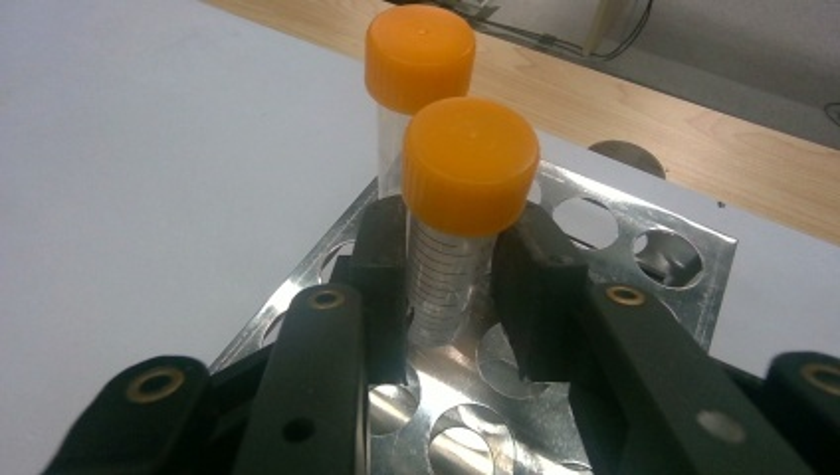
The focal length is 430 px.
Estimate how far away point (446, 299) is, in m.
0.087
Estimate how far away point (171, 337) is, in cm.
18.2
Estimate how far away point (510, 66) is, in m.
0.314
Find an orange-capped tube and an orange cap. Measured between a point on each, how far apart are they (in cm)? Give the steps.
Orange-capped tube: pixel (470, 151), depth ≈ 5.6 cm
Orange cap: pixel (420, 38), depth ≈ 7.8 cm
Difference in the image plane ≈ 2.6 cm
Depth difference = 7.8 - 5.6 = 2.2 cm
Total distance = √(difference in the image plane² + depth difference²) = √(2.6² + 2.2²) = 3.4 cm
